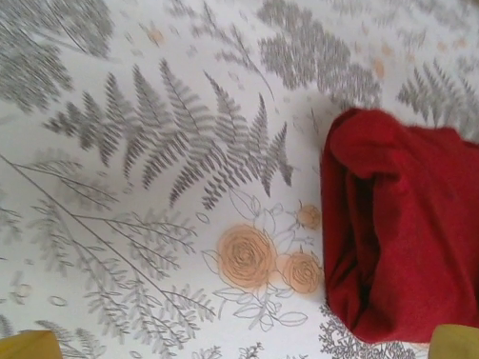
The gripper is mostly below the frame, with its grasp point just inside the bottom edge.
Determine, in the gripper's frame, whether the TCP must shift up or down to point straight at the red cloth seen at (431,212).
It's down in the gripper's frame.
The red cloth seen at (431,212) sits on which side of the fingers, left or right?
Right, that's it.
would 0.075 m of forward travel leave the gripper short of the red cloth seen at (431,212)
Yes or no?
yes
